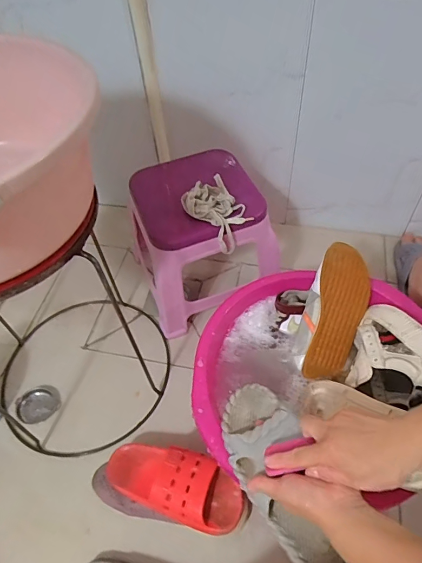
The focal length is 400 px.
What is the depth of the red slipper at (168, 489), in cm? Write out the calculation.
Edge pixels: (110, 456), (247, 510)
Actual span across the view ≈ 22.8 cm
Span in pixels = √((247 - 110)² + (510 - 456)²) = 147 px
Depth = focal length · actual span / span in pixels = 400 · 22.8 / 147 = 62.0 cm
